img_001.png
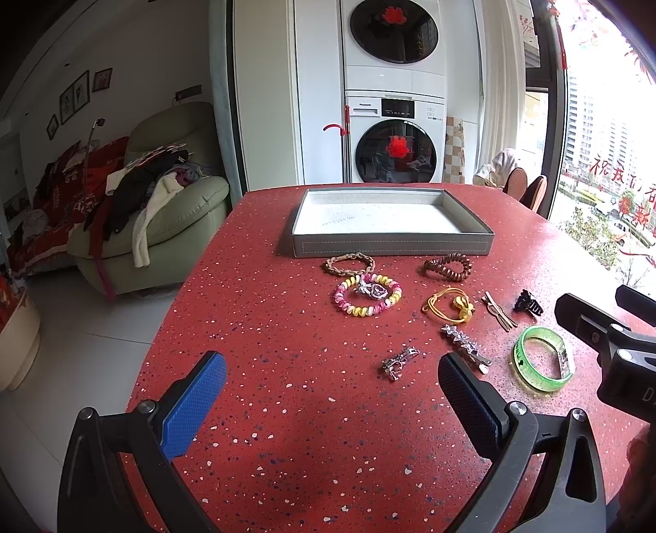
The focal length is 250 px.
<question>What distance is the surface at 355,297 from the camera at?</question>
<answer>around 11 inches</answer>
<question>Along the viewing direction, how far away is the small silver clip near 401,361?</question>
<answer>around 8 inches</answer>
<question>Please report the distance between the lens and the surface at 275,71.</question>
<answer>around 32 inches</answer>
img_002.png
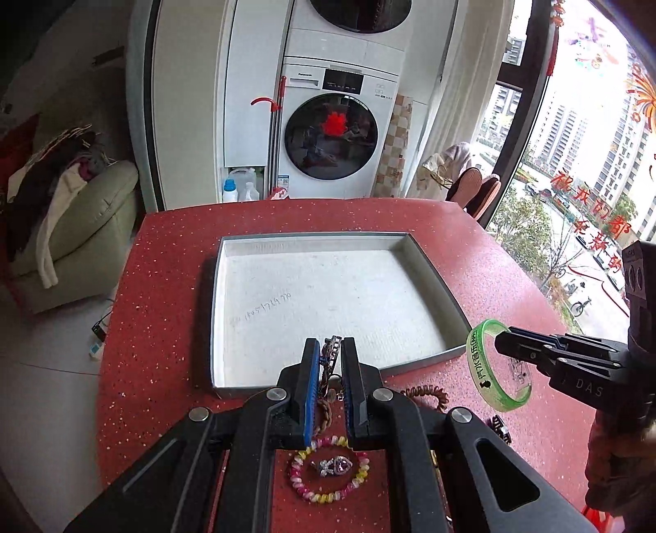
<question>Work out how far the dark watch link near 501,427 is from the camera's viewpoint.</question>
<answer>around 8 inches</answer>
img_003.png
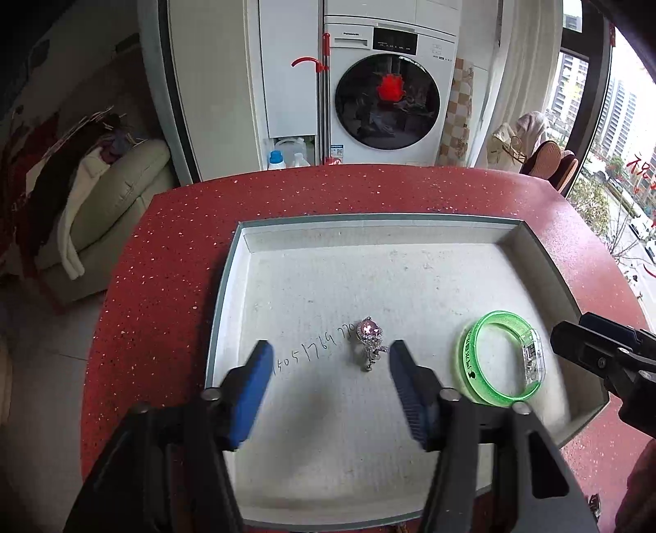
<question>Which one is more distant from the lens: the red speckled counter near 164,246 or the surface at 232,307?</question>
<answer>the red speckled counter near 164,246</answer>
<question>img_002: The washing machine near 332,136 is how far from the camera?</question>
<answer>around 45 inches</answer>
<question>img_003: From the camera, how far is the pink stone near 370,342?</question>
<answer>around 6 inches</answer>
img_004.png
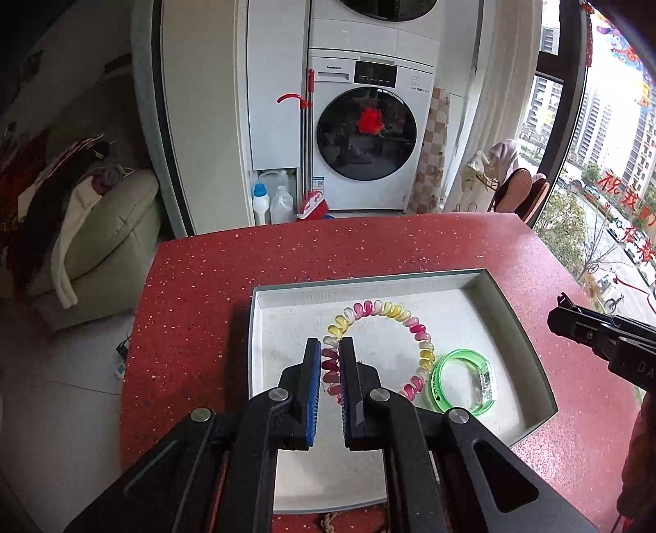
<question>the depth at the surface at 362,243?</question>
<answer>around 14 inches</answer>
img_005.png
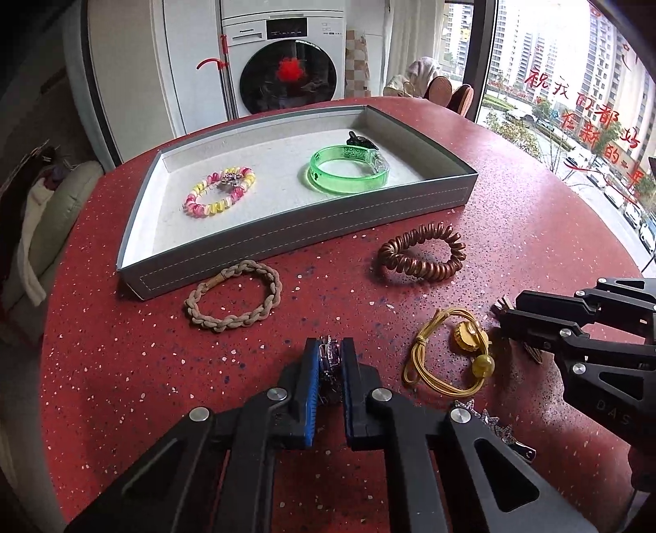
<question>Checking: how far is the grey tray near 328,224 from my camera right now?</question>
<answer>around 6 inches</answer>
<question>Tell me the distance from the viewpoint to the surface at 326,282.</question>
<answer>around 6 inches</answer>
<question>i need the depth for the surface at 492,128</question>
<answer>around 132 inches</answer>
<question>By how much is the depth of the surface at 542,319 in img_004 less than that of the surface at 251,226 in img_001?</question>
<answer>7 inches</answer>
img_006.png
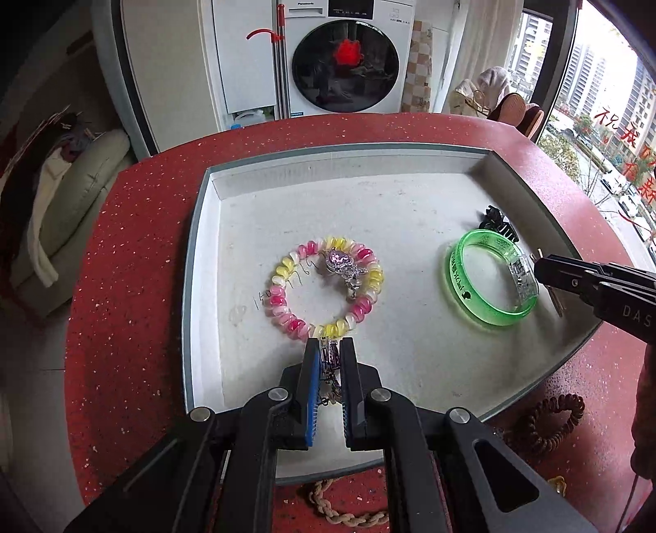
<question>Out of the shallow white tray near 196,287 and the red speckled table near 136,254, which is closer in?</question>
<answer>the shallow white tray</answer>
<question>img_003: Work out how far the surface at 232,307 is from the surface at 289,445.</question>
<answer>around 4 inches</answer>
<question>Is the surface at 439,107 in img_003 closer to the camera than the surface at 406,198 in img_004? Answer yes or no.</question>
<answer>yes</answer>
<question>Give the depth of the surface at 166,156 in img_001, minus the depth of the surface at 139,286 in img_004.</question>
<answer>10 inches</answer>
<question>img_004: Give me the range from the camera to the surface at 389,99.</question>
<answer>around 36 inches</answer>
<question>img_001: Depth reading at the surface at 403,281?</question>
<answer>around 11 inches</answer>
